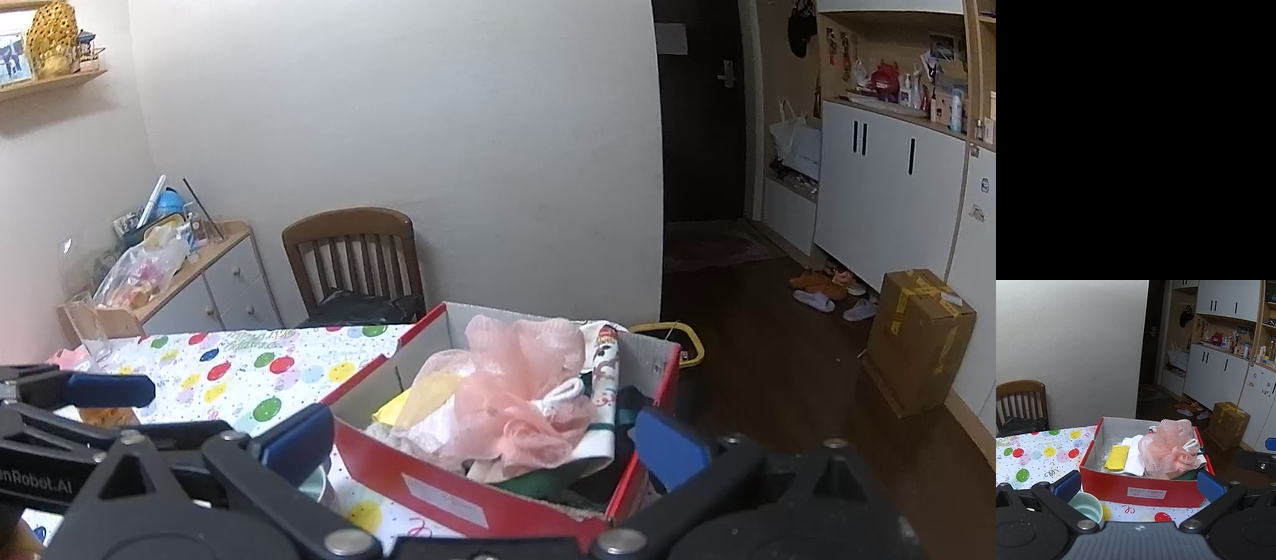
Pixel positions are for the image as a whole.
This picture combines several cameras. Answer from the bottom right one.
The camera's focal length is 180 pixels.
1. What distance separates the red cardboard box at [1145, 491] from the camera?
a) 15.9 centimetres
b) 34.4 centimetres
c) 74.5 centimetres
d) 7.3 centimetres
b) 34.4 centimetres
2. In terms of distance from the camera, by what margin does the balloon-print tablecloth at [1009, 458] exceed the white cloth at [1136, 458]?
a) 14.3 centimetres
b) 6.5 centimetres
b) 6.5 centimetres
3. What's the distance from my viewpoint to the wooden chair at [1018, 405]?
a) 43.7 centimetres
b) 106.7 centimetres
c) 28.0 centimetres
d) 68.3 centimetres
b) 106.7 centimetres
4. How far back from the lens is point [1125, 387]?
a) 140.2 centimetres
b) 201.6 centimetres
a) 140.2 centimetres
